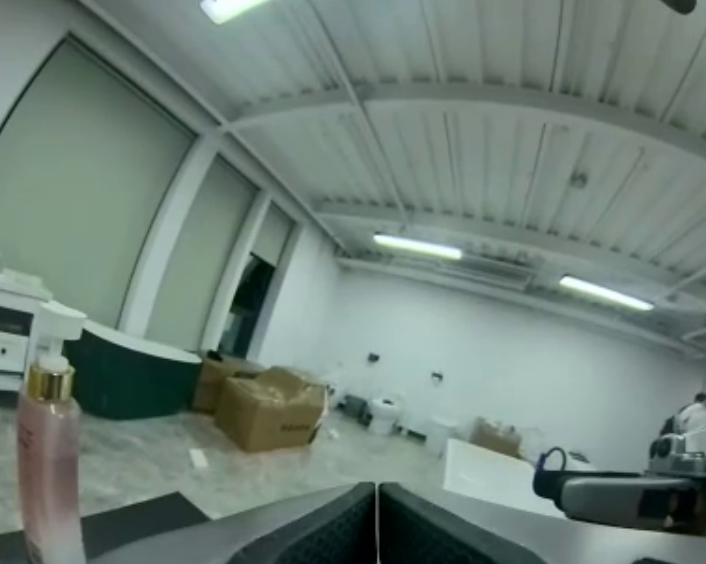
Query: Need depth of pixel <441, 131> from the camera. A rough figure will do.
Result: 2.27 meters.
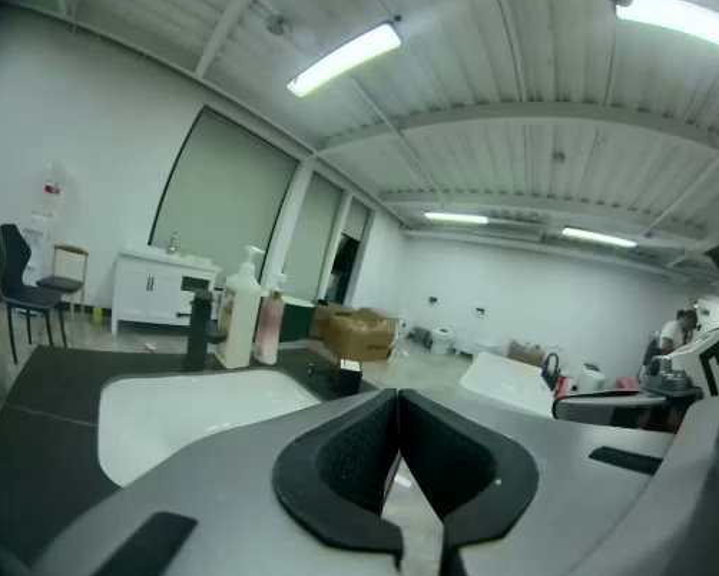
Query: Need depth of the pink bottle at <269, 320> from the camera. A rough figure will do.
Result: 0.59 meters.
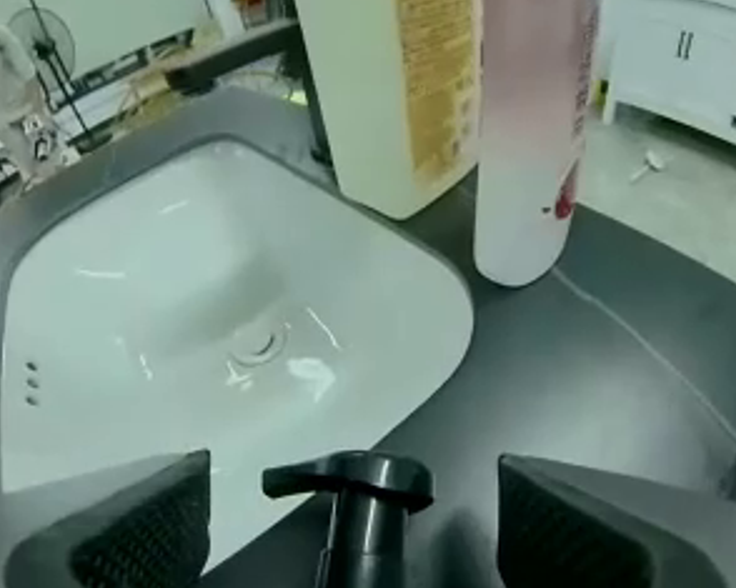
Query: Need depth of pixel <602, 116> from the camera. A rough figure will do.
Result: 1.82 meters.
